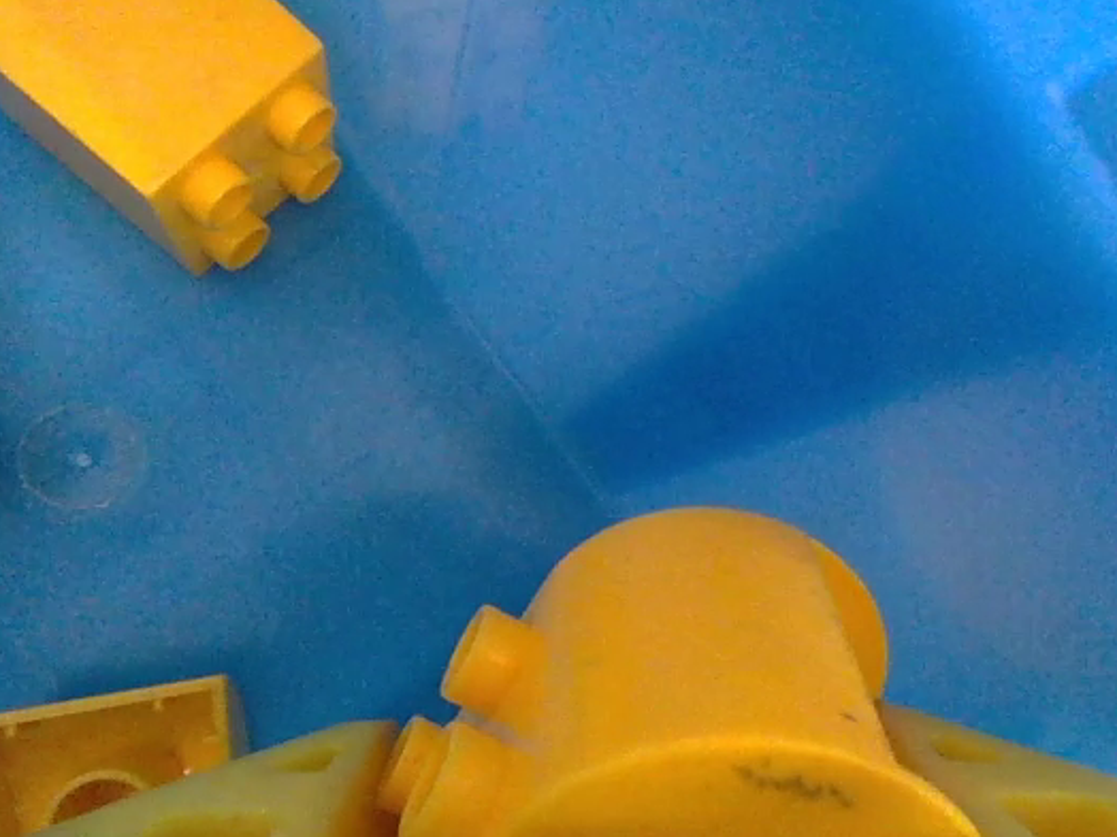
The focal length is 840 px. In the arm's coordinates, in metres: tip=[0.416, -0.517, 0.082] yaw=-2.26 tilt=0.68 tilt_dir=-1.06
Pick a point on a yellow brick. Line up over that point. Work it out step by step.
Yellow brick: pixel (141, 56)
Going straight down, the gripper lands at: (625, 765)
Gap right in the picture: about -0.060 m
Gap up in the picture: about 0.088 m
Picture right, in the arm's axes = (cos(yaw), sin(yaw)) = (cos(-2.26), sin(-2.26)) = (-0.636, -0.772)
Picture up, in the arm's axes = (-sin(yaw), cos(yaw)) = (0.772, -0.636)
Move = gap right * picture right + gap up * picture up = -0.060 * (-0.636, -0.772) + 0.088 * (0.772, -0.636) = (0.106, -0.010) m
Target = tip + move = (0.416, -0.517) + (0.106, -0.010) = (0.522, -0.527) m
Length of the move = sqrt(0.106^2 + (-0.010)^2) = 0.106 m
Lined up before moving (within 0.02 m)? 0.106 >= 0.02, so no
